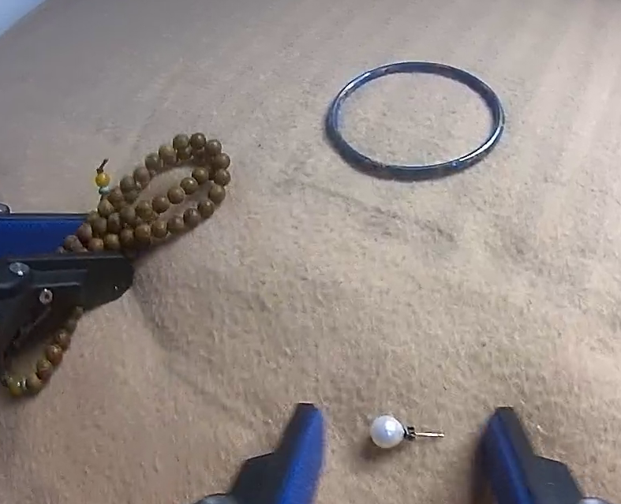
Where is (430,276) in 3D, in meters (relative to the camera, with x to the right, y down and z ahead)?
(0.037, 0.007, 0.146)

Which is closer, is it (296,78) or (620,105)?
(620,105)

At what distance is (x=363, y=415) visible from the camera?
125mm

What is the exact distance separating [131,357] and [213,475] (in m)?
0.051

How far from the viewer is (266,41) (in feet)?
0.826

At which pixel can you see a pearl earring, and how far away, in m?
[387,432], 0.116 m

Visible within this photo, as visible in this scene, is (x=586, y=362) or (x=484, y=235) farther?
(x=484, y=235)

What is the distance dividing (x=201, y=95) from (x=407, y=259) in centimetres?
14.4

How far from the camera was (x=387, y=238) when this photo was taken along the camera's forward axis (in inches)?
6.20

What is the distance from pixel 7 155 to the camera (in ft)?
0.832

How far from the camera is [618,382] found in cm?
11.2

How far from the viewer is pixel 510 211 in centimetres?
15.3

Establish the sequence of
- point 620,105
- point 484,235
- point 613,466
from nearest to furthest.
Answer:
point 613,466, point 484,235, point 620,105

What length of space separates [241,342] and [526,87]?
15.9cm

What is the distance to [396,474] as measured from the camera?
114mm

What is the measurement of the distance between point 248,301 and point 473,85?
132 millimetres

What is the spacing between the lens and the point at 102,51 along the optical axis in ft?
0.981

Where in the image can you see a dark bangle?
(416, 121)

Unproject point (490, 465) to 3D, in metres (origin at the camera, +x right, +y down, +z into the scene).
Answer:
(0.042, 0.051, 0.102)
